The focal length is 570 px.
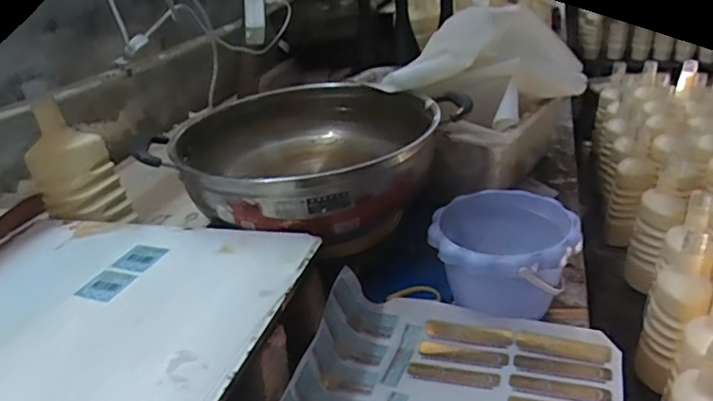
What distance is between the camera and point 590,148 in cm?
181.6

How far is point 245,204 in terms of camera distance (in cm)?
59.9

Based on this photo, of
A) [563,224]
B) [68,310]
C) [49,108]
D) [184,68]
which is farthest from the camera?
[184,68]

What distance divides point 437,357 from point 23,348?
393 millimetres

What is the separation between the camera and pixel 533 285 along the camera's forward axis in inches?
22.25

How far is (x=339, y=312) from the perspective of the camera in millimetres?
630

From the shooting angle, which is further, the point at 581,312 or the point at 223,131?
the point at 223,131

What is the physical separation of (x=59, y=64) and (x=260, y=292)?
80.8cm

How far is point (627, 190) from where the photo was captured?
116.8 centimetres

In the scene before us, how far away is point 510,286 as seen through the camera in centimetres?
57.9

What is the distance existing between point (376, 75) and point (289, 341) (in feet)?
2.426

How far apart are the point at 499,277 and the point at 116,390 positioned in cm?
36.3

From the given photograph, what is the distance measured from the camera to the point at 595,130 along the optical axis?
67.12 inches

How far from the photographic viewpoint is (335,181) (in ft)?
1.942

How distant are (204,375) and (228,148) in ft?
1.256

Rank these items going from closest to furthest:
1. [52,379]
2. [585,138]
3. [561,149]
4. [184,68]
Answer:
1. [52,379]
2. [561,149]
3. [184,68]
4. [585,138]

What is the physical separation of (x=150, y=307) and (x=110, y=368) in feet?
0.230

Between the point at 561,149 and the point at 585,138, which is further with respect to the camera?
the point at 585,138

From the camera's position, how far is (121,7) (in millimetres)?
1112

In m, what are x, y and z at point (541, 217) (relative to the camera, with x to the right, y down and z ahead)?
(0.209, 0.020, 0.646)

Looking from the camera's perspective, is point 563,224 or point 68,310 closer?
point 68,310

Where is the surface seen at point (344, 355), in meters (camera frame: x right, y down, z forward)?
(-0.013, 0.166, 0.612)

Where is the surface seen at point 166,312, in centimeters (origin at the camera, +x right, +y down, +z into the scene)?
(-17.1, 10.1, 51.5)
